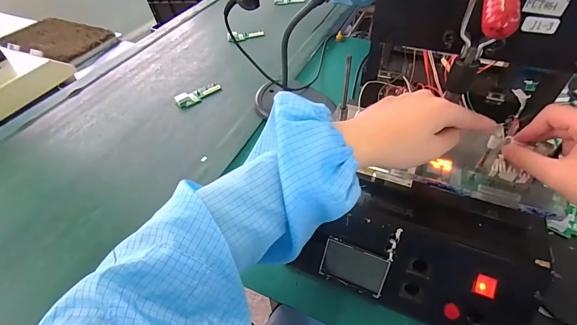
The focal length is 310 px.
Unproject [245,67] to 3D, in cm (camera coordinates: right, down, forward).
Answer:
(-10.1, -22.3, 73.0)

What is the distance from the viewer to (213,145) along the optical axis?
0.560 m

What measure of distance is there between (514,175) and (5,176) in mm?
745

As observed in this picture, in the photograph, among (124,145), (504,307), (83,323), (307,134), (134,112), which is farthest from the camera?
(134,112)

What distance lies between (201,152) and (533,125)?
461 mm

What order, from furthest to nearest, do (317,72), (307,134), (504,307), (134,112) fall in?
1. (317,72)
2. (134,112)
3. (504,307)
4. (307,134)

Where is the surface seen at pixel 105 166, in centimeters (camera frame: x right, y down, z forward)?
(-30.9, 0.7, 52.4)

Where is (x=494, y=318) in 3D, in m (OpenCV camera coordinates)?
(0.210, 0.158, 0.316)

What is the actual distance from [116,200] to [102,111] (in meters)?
0.267

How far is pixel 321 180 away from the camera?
229 mm

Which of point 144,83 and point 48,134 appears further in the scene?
point 144,83

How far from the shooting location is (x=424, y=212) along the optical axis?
0.343 metres

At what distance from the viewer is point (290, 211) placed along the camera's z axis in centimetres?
23.6

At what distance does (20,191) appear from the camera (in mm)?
488

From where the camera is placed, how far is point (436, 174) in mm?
360

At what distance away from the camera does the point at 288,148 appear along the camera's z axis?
0.234 metres

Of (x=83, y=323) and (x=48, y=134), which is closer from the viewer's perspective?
(x=83, y=323)

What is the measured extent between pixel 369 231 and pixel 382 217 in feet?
0.068

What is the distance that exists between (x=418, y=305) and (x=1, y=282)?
1.743 feet

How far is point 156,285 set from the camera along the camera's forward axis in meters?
0.202

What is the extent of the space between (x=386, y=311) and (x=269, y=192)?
0.747ft

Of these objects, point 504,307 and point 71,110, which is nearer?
point 504,307

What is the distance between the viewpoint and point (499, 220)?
328 mm
